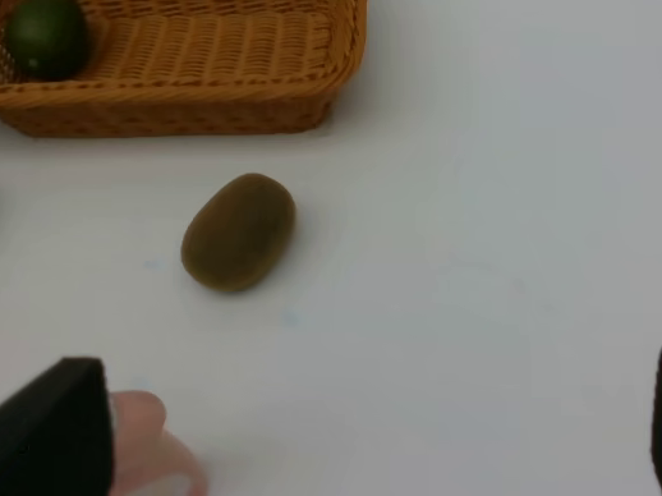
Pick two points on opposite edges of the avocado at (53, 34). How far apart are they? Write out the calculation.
Physical size: about 6.1 cm
Edge pixels: (11, 55), (85, 20)
Size in pixels = sqrt((85 - 11)^2 + (55 - 20)^2) = 82 px
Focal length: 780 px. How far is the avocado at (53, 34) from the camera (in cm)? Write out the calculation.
Distance from the camera = focal length * physical size / size in pixels = 780 * 6.1 / 82 = 58.0 cm
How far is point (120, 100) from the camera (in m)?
0.510
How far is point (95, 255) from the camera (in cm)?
49.6
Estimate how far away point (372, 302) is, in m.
0.453
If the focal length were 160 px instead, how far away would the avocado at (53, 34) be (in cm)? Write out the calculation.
Distance from the camera = focal length * physical size / size in pixels = 160 * 6.1 / 82 = 11.9 cm
